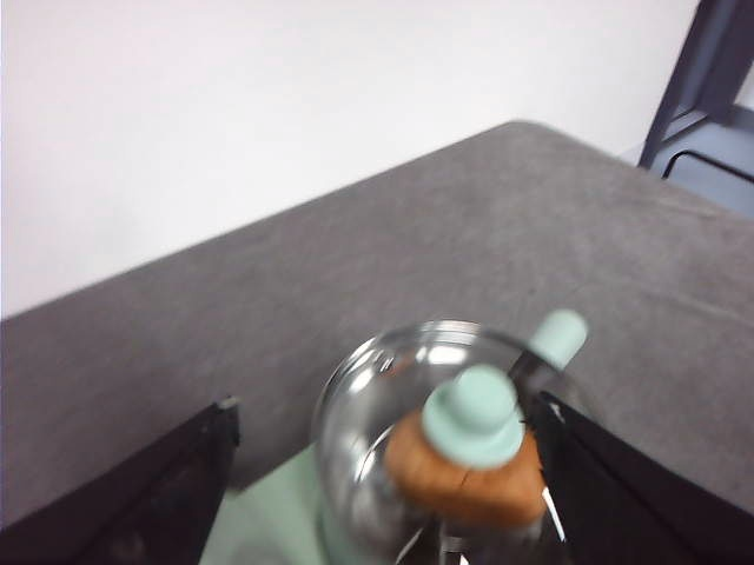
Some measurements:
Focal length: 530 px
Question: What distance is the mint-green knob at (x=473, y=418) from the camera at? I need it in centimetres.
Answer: 24.6 centimetres.

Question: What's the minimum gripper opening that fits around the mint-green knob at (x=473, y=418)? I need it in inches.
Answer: 1.8 inches.

